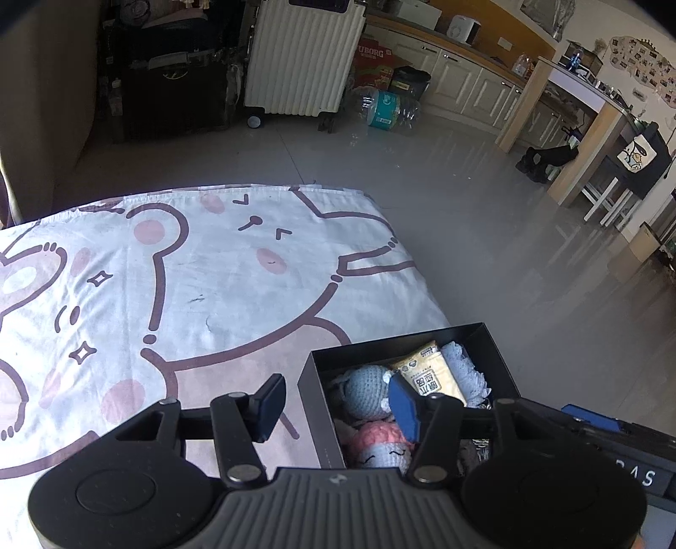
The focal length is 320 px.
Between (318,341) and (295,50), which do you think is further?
(295,50)

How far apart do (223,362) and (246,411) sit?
0.206 meters

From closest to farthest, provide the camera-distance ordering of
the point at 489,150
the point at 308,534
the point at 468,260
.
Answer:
the point at 308,534, the point at 468,260, the point at 489,150

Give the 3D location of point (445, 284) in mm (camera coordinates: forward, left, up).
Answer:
(737, -265, 55)

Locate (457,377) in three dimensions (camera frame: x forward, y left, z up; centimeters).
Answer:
(30.2, -12.4, -7.2)

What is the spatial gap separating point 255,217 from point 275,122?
84.0cm

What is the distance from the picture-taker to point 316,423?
248 mm

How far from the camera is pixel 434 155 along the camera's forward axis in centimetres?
121.6

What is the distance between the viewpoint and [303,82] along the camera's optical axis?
0.877 metres

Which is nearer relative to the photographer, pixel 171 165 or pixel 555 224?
pixel 171 165

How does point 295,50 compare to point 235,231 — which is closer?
point 235,231

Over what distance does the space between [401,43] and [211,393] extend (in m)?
1.766

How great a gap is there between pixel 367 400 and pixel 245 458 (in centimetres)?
19.7

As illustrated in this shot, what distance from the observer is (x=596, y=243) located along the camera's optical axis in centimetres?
134.2

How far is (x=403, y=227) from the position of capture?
32.35 inches

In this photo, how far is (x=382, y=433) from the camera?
235 mm

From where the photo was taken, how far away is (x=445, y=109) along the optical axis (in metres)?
1.612

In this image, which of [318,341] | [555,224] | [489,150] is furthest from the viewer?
[489,150]

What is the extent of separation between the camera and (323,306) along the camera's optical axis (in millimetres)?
359

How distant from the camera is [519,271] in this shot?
876mm

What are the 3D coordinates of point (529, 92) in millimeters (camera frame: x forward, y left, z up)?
(1334, -1193, 1336)

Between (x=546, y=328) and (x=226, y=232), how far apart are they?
2.789 feet

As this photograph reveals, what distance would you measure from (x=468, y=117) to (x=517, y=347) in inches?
68.91
